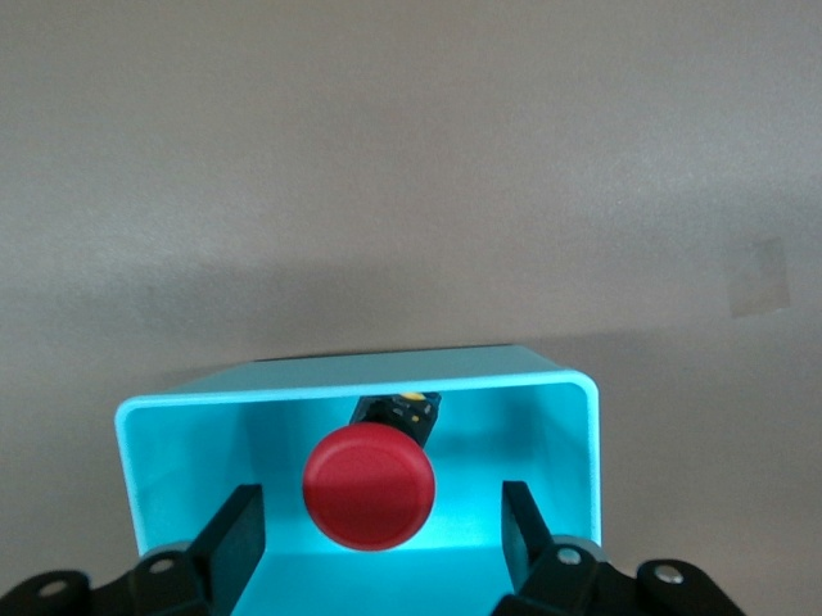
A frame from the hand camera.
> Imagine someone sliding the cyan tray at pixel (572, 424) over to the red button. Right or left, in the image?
left
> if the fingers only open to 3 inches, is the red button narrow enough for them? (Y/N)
Y
